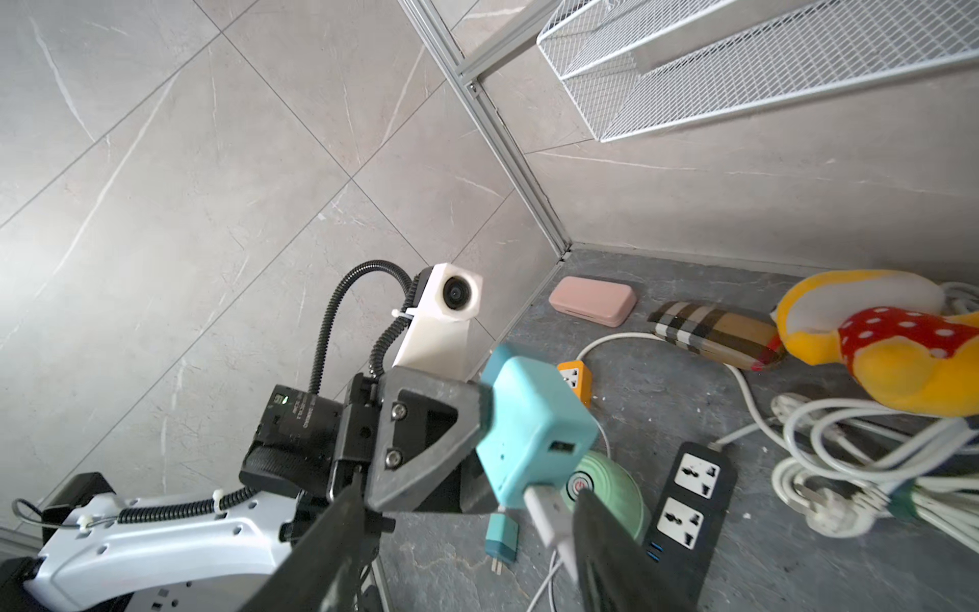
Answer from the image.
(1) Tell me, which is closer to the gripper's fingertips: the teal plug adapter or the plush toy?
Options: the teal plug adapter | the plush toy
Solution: the teal plug adapter
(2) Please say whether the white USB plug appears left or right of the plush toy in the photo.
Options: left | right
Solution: left
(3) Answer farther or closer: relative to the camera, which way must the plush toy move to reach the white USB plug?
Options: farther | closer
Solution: closer
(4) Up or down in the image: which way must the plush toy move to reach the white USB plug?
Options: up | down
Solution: down
